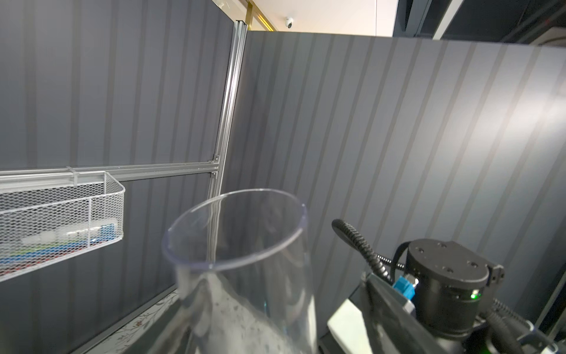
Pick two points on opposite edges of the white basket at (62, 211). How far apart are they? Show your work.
Actual size ≈ 15.6 cm
Edges: (55, 173), (65, 258)
Apparent size = √((65 - 55)² + (258 - 173)²) = 86 px
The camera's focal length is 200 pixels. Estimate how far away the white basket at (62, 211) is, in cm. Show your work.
Depth = focal length · actual size / apparent size = 200 · 15.6 / 86 = 36.3 cm
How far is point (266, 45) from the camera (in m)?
0.683
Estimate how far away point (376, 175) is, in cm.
58.3
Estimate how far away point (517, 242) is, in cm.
47.3
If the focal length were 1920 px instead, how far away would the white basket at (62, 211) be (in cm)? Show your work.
Depth = focal length · actual size / apparent size = 1920 · 15.6 / 86 = 348.3 cm
